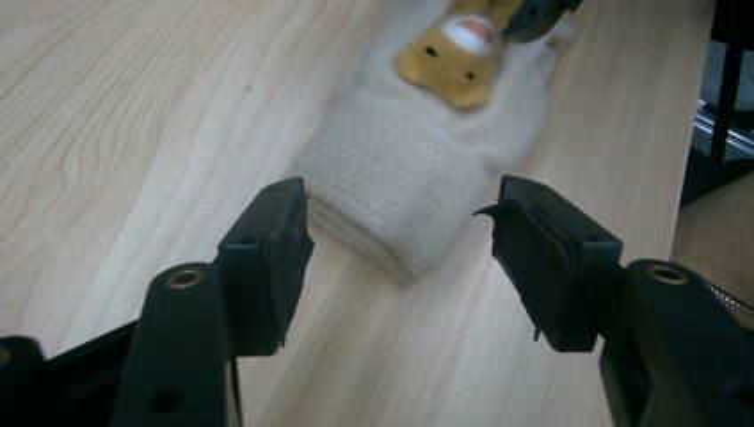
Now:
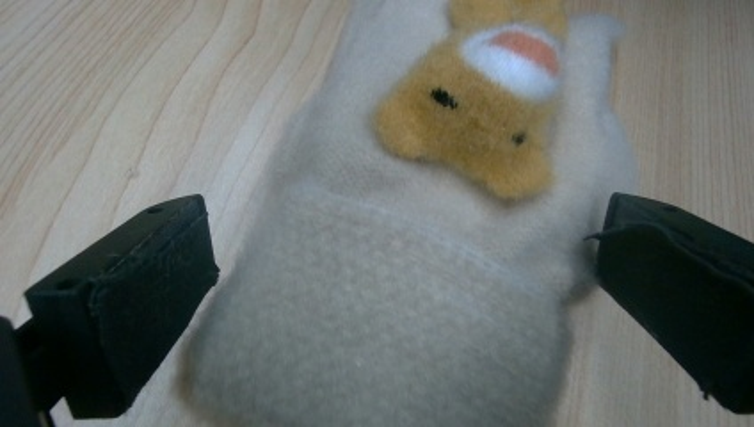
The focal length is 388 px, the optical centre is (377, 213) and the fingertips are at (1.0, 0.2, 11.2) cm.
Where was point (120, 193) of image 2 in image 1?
[241, 98]
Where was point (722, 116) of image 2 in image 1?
[637, 95]
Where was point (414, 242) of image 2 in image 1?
[409, 121]
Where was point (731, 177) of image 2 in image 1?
[631, 133]
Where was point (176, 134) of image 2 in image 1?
[275, 67]
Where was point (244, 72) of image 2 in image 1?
[317, 33]
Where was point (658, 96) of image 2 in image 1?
[595, 77]
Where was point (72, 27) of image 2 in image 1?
out of view
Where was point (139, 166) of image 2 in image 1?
[252, 84]
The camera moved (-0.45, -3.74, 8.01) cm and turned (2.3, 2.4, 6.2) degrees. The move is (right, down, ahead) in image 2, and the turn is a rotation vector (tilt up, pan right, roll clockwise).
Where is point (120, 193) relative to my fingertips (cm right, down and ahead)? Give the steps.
Match in image 1: (241, 98)
Lens distortion: small
With the camera's turn undone = (241, 98) rotated by (-2.3, -2.4, -6.2) degrees = (213, 129)
Disparity in x = 213 − 120 = 93 px
Pixels from centre = 213 − 377 = -164 px
Depth = (focal length × move right − pixels from centre × move ahead) / disparity = (388 × (-0.45) − (-164) × 8.01) / 93 = (-174.6 − (-1313.64)) / 93 = 1139.04 / 93 = 12.2 cm
Right of the camera ≈ -8.2 cm
Down from the camera ≈ -0.7 cm
Offset = (right, down, depth) − fingertips = (-8.2, -0.7, 12.2) − (1.0, 0.2, 11.2) = (-9.2, -0.9, 1.0) cm
If I closed now, would that point be between the fingertips? no
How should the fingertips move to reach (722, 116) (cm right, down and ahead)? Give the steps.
Match in image 1: (637, 95)
Lens distortion: small
With the camera's turn undone = (637, 95) rotated by (-2.3, -2.4, -6.2) degrees = (598, 89)
Disparity in x = 598 − 722 = -124 px
Pixels from centre = 598 − 377 = 221 px
Depth = (focal length × move right − pixels from centre × move ahead) / disparity = (388 × (-0.45) − 221 × 8.01) / (-124) = (-174.6 − 1770.21) / (-124) = -1944.81 / (-124) = 15.7 cm
Right of the camera ≈ 14.2 cm
Down from the camera ≈ -4.0 cm
Offset = (right, down, depth) − fingertips = (14.2, -4.0, 15.7) − (1.0, 0.2, 11.2) = (13.2, -4.2, 4.5) cm
If I closed now, would that point be between the fingertips? no
